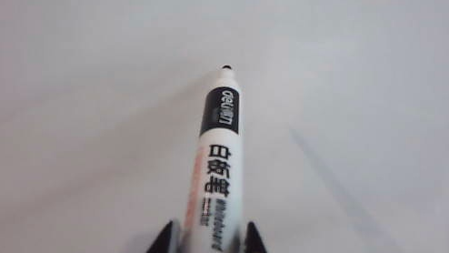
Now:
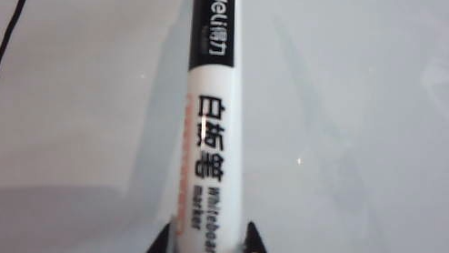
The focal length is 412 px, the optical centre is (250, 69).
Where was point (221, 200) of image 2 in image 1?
moved
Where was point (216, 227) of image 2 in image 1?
moved
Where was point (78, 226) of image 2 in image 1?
out of view
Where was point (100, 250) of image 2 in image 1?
out of view
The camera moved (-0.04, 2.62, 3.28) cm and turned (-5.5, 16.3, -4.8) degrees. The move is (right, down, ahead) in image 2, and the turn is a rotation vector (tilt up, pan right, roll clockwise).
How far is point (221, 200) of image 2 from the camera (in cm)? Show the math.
In image 1: it moved, so can't triangulate
Estimated depth: about 9.2 cm
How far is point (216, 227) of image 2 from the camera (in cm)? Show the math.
In image 1: it moved, so can't triangulate
Estimated depth: about 9.0 cm
